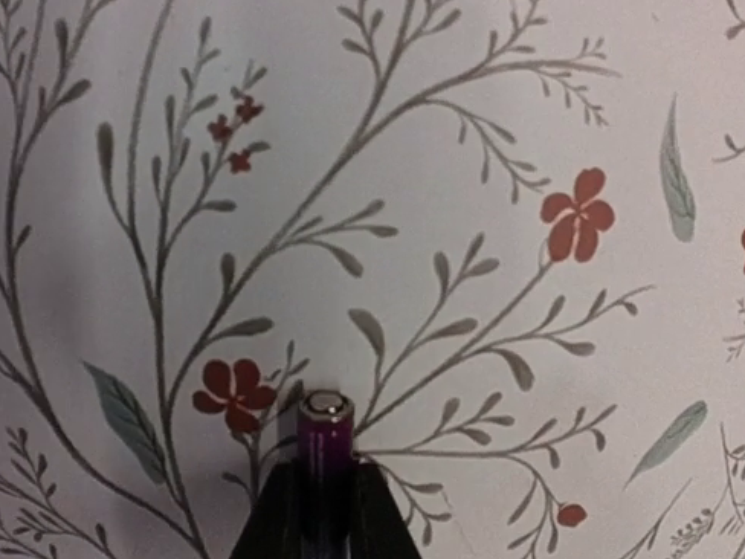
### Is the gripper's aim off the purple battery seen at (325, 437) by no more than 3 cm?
Yes.

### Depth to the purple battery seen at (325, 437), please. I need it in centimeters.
Roughly 8.8 cm.

